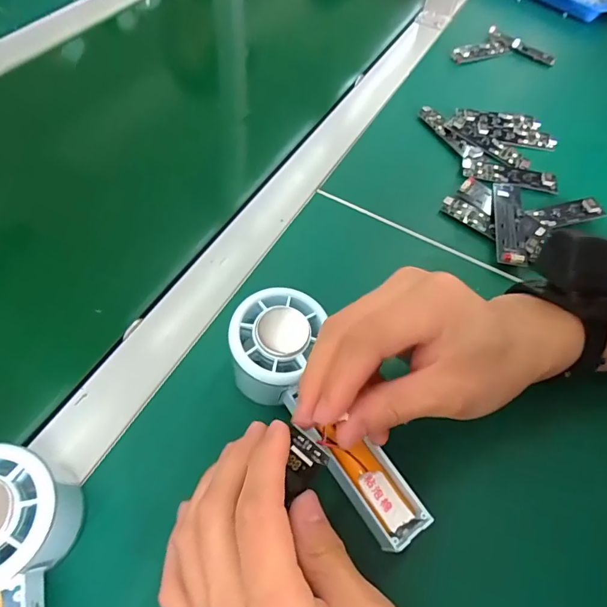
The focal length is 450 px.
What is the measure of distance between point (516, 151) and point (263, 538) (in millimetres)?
443

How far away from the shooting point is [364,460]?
244 millimetres

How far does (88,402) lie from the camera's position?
0.275 m

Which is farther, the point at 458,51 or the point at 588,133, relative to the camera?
the point at 458,51

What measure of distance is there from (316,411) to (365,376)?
0.029 metres

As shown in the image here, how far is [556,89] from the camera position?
0.550m

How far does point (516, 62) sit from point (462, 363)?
1.739ft

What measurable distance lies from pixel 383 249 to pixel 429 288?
17.0cm

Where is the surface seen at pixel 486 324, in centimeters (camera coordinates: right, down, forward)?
(8.6, 1.0, 21.2)

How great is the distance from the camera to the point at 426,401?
0.690ft

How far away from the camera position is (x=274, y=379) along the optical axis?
0.238 metres

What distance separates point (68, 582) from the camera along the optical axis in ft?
0.719

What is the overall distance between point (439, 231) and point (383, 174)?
0.081 m

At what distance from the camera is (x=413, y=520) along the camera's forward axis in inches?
9.01

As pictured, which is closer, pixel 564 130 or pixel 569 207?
pixel 569 207

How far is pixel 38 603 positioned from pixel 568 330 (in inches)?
11.48

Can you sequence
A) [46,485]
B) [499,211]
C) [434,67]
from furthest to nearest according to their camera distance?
[434,67] → [499,211] → [46,485]

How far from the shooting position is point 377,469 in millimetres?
242

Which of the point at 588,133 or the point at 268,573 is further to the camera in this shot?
the point at 588,133

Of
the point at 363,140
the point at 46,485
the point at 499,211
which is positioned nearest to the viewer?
the point at 46,485

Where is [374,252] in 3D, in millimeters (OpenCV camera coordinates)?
(58, -42, 369)

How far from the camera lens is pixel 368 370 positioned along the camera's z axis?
0.200 m

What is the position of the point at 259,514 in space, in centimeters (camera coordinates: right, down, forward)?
(-1.7, 8.1, 17.1)
